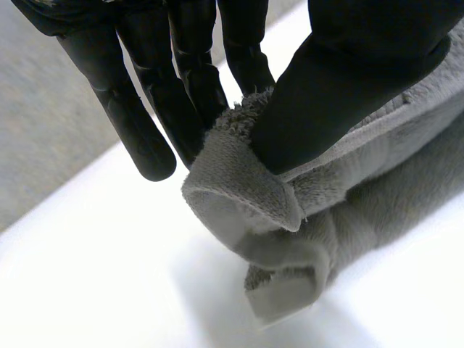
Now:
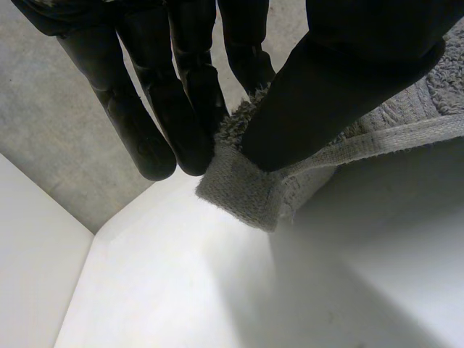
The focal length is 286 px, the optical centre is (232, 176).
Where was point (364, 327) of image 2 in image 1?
out of view
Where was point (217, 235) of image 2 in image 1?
[124, 270]
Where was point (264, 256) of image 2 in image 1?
[172, 295]
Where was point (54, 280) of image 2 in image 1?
out of view
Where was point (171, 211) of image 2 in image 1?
[70, 236]
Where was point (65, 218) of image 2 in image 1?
out of view
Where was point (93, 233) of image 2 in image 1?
out of view
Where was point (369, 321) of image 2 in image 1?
out of view
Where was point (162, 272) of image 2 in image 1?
[62, 315]
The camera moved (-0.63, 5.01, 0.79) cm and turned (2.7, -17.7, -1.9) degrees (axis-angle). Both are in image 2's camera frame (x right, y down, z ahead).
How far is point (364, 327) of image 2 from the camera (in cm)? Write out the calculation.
Same point in image 1: out of view, so can't triangulate
Depth ≈ 15.8 cm
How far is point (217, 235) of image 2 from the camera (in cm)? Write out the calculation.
Same point in image 1: (124, 270)
Lens distortion: small
Without the rotation = (124, 270) rotated by (-2.7, 17.7, 1.9) degrees = (213, 276)
Disparity in y = 276 - 235 = 41 px
Pixels from centre = 276 - 176 = 100 px
Depth = (focal length * move down - pixels from centre * move ahead) / disparity = (286 * 5.01 - 100 * 0.79) / 41 = (1432.86 - 79) / 41 = 1353.86 / 41 = 33.0 cm
